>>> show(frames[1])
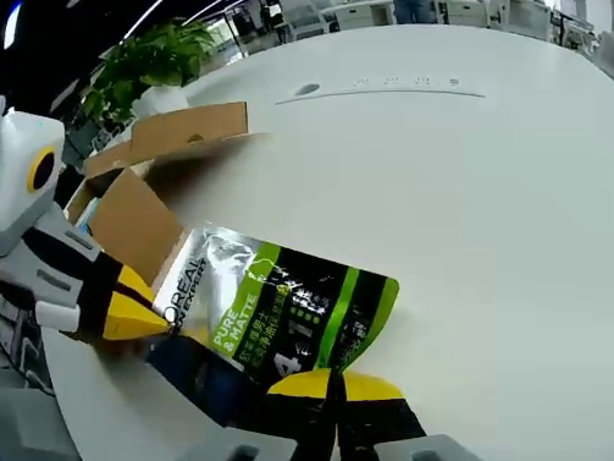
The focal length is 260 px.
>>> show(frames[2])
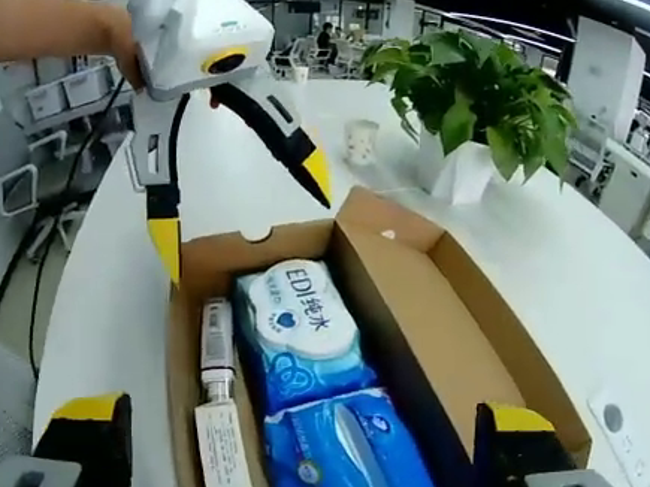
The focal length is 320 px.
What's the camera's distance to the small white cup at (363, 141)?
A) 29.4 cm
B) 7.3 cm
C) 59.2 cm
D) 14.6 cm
C)
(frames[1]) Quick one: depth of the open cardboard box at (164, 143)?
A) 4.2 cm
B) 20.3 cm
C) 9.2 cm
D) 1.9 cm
B)
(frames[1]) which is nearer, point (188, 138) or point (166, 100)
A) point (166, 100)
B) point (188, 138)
B)
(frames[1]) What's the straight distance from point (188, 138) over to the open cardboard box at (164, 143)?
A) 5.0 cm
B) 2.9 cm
B)
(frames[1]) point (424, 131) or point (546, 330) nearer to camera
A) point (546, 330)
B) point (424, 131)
A)
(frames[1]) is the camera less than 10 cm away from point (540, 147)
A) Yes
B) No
B)
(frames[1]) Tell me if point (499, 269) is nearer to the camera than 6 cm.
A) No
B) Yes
A)
